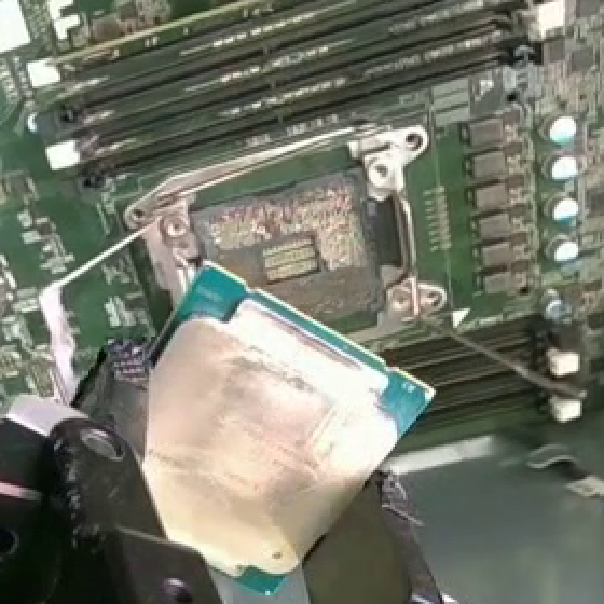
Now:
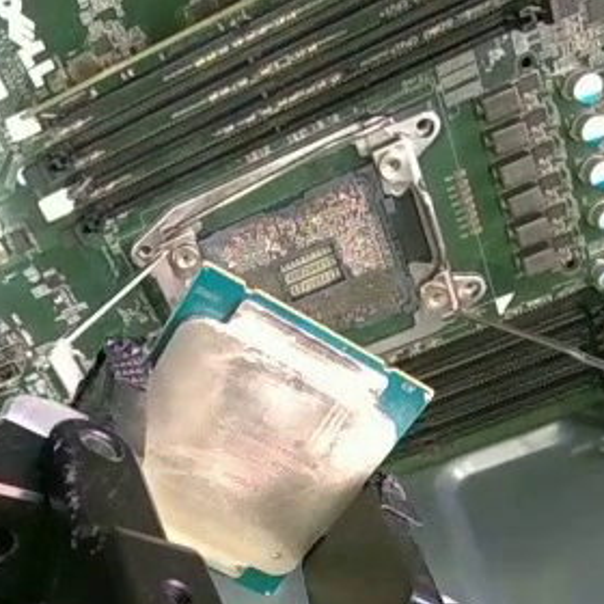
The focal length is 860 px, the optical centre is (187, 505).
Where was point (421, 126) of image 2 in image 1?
[410, 139]
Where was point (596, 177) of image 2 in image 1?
[558, 214]
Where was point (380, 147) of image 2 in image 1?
[371, 153]
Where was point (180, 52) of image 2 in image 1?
[202, 31]
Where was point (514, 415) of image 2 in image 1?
[454, 422]
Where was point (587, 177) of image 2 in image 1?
[550, 213]
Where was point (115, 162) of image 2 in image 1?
[123, 124]
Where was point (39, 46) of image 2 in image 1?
[68, 0]
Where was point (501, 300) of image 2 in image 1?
[457, 314]
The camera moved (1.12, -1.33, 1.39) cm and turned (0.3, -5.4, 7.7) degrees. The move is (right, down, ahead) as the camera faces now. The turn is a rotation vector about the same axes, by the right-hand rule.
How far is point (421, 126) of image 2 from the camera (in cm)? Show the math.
In image 1: (410, 139)
Lens distortion: small
Without the rotation = (410, 139) rotated by (-0.3, 5.4, -7.7) degrees = (445, 102)
Shift in x = 445 - 421 = 24 px
Pixels from centre = 445 - 187 = 258 px
Depth = (focal length * move right - pixels from centre * move ahead) / shift = (860 * 1.12 - 258 * 1.39) / 24 = (963.2 - 358.62) / 24 = 604.58 / 24 = 25.2 cm
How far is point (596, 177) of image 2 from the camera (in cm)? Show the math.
In image 1: (558, 214)
Lens distortion: small
Without the rotation = (558, 214) rotated by (-0.3, 5.4, -7.7) degrees = (613, 152)
Shift in y = 152 - 177 = -25 px
Pixels from centre = 152 - 505 = -353 px
Depth = (focal length * move down - pixels from centre * move ahead) / shift = (860 * (-1.33) - (-353) * 1.39) / (-25) = (-1143.8 - (-490.67)) / (-25) = -653.13 / (-25) = 26.1 cm
